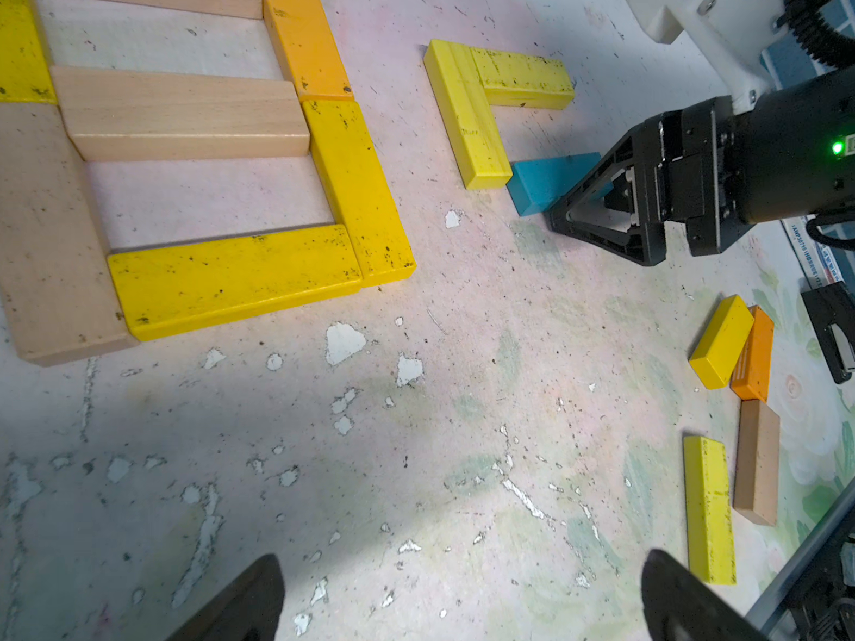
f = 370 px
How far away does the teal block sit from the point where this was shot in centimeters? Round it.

24

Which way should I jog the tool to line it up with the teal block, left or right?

right

